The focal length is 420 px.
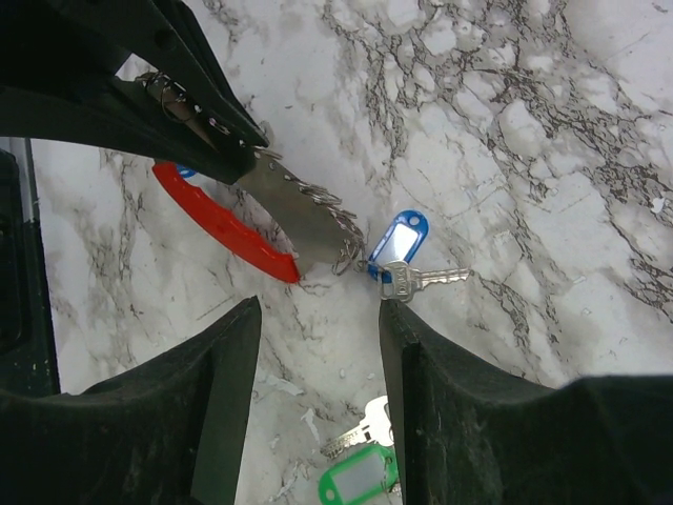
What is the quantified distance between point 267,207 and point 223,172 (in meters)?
0.032

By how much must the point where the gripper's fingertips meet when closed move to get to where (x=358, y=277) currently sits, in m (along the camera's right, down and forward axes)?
(0.019, -0.004, 0.106)

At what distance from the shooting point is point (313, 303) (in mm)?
259

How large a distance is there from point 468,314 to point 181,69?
18.5 centimetres

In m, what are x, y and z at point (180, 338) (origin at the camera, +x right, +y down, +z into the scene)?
(-0.108, 0.057, 0.282)

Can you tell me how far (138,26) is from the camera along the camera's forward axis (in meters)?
0.143

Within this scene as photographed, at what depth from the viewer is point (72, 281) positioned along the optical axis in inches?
12.91

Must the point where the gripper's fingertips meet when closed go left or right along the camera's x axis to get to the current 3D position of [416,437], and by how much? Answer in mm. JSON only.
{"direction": "right", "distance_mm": 24}

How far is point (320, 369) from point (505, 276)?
119 mm

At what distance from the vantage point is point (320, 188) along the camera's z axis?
22.0 cm

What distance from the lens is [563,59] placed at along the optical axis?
0.839 feet

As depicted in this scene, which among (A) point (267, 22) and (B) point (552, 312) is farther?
(A) point (267, 22)

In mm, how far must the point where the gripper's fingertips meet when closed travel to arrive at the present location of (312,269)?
118

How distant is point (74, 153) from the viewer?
37.1 centimetres

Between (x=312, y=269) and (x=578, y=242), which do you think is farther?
(x=312, y=269)

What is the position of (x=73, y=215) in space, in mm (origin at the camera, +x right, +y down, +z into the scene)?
(-226, -33, 349)

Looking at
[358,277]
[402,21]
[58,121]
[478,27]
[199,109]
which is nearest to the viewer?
[58,121]

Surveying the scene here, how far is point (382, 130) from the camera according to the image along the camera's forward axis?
28.0 cm

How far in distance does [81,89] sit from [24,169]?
0.303 meters

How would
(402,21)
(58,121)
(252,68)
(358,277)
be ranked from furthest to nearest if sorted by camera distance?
(252,68), (402,21), (358,277), (58,121)

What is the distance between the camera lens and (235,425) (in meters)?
0.110

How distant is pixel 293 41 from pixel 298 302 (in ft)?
0.691

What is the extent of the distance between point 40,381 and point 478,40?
0.402 metres

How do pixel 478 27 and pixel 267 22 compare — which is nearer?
pixel 478 27

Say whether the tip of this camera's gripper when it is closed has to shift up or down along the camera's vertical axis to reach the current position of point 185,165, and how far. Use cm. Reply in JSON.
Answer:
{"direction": "up", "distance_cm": 6.1}

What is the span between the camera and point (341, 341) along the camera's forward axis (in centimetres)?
24.7

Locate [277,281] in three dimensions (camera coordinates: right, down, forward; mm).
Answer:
(-40, 18, 272)
